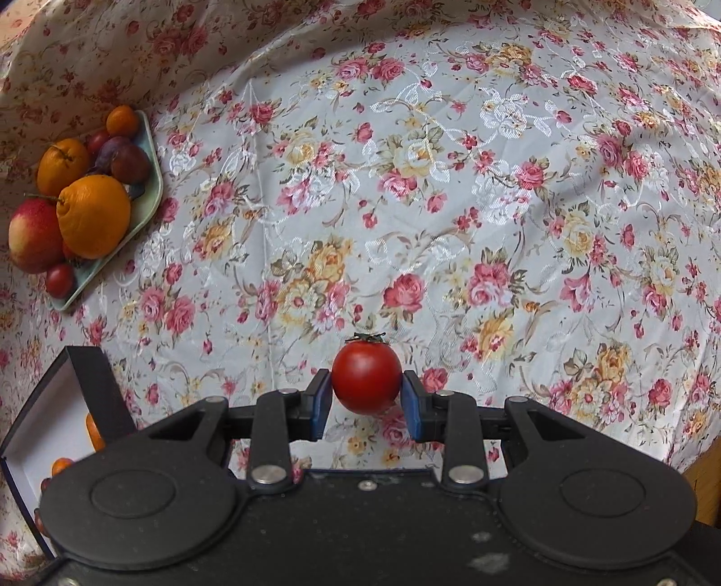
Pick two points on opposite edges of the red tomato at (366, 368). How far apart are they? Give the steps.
Real size ≈ 3.1 cm
Edge pixels: (362, 414), (369, 341)
Apparent size = sqrt((369 - 362)^2 + (414 - 341)^2) = 73 px
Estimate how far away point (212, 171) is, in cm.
22.1
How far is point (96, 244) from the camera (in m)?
0.192
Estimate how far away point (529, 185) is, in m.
0.189
